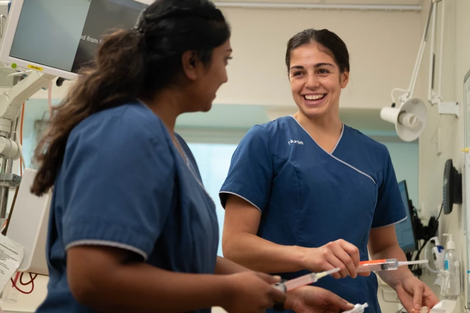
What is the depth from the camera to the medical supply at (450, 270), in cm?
255.3
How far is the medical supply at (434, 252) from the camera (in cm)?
276.8
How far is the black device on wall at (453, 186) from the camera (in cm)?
261.1
